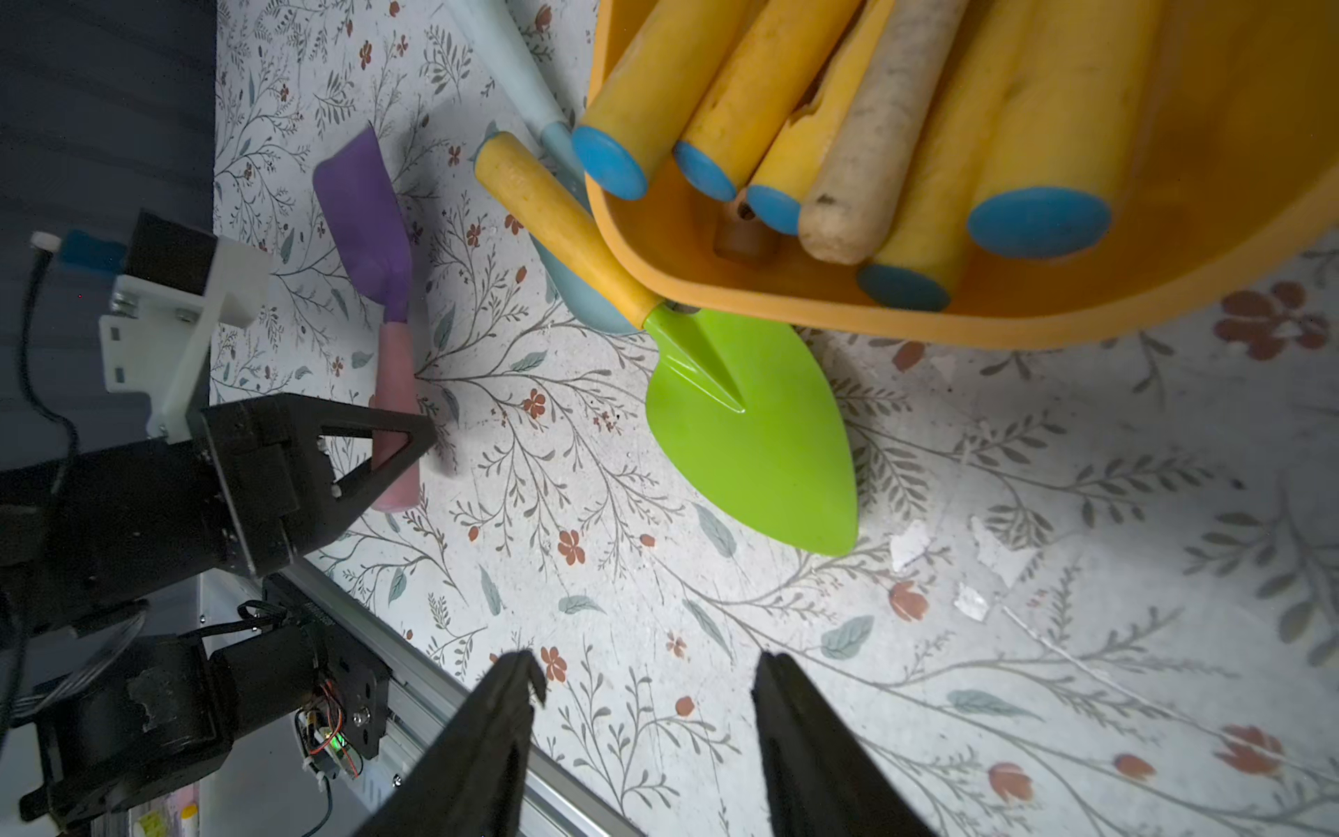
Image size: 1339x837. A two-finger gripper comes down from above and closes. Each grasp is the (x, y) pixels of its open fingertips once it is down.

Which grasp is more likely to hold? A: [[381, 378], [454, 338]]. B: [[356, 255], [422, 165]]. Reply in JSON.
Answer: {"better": "B", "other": "off_balance"}

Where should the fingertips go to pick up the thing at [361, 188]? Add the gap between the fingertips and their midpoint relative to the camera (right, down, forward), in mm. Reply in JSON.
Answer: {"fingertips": [[380, 312], [435, 305]], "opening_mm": 62, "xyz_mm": [-157, -61, 306]}

